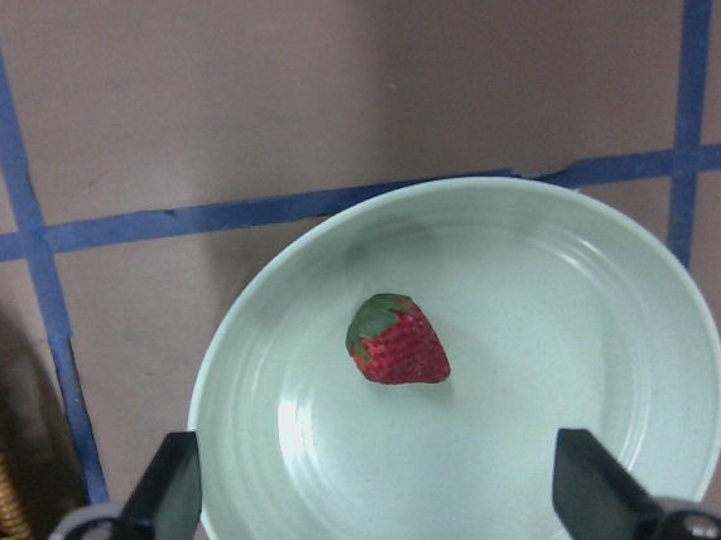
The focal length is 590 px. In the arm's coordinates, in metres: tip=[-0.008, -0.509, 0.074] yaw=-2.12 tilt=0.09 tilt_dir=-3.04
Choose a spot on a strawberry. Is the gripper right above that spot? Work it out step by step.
Strawberry: pixel (394, 347)
Spot straight below the gripper: (362, 376)
Offset right in the image ≈ 0.011 m
Offset up in the image ≈ 0.011 m
Image right, in the arm's axes = (cos(yaw), sin(yaw)) = (cos(-2.12), sin(-2.12)) = (-0.522, -0.853)
Image up, in the arm's axes = (-sin(yaw), cos(yaw)) = (0.853, -0.522)
Move = offset right × image right + offset up × image up = 0.011 × (-0.522, -0.853) + 0.011 × (0.853, -0.522) = (0.004, -0.015) m
New position = tip + move = (-0.008, -0.509) + (0.004, -0.015) = (-0.004, -0.524) m
Length of the move = √(0.004² + (-0.015)²) = 0.016 m
Lined up (within 0.02 m)? 0.016 < 0.02, so yes
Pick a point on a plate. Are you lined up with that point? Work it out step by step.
Plate: pixel (355, 491)
Spot straight below the gripper: (362, 376)
Offset right in the image ≈ -0.003 m
Offset up in the image ≈ -0.059 m
Image right, in the arm's axes = (cos(yaw), sin(yaw)) = (cos(-2.12), sin(-2.12)) = (-0.522, -0.853)
Image up, in the arm's axes = (-sin(yaw), cos(yaw)) = (0.853, -0.522)
Move = offset right × image right + offset up × image up = -0.003 × (-0.522, -0.853) + (-0.059) × (0.853, -0.522) = (-0.049, 0.033) m
New position = tip + move = (-0.008, -0.509) + (-0.049, 0.033) = (-0.057, -0.476) m
Length of the move = √((-0.049)² + 0.033²) = 0.059 m
Lined up (within 0.02 m)? 0.059 ≥ 0.02, so no
